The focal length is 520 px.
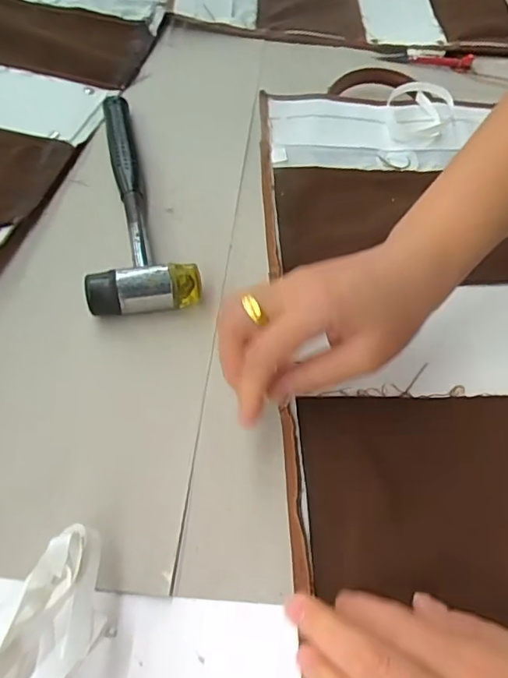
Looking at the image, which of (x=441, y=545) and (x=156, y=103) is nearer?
(x=441, y=545)

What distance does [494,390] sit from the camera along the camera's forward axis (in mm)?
318

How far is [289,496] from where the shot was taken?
26.7 centimetres

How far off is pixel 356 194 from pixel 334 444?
0.729 feet

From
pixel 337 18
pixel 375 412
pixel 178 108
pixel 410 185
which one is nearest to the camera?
pixel 375 412

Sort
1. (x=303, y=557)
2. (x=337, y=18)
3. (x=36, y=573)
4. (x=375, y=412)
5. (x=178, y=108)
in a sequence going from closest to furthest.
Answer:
(x=36, y=573) < (x=303, y=557) < (x=375, y=412) < (x=178, y=108) < (x=337, y=18)

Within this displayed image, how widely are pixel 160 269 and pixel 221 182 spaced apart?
5.07 inches

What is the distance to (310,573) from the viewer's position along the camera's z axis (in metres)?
0.248

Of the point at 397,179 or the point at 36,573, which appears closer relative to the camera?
the point at 36,573

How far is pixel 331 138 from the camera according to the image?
445 mm

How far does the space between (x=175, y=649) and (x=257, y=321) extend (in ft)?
0.502

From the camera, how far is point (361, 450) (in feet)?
0.944

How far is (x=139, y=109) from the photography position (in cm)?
46.0

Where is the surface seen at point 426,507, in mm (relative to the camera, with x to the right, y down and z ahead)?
(89, 87, 269)

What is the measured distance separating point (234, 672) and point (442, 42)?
0.622 m

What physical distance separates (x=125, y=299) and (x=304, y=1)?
19.01 inches

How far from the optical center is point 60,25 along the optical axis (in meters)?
0.512

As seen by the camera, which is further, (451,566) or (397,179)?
(397,179)

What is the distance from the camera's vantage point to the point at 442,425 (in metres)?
0.302

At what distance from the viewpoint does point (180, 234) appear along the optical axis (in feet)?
1.242

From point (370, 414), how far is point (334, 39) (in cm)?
45.6

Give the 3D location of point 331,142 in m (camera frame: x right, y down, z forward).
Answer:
(0.066, -0.168, 0.443)

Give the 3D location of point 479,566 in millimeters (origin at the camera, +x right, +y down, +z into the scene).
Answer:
(110, 111, 254)
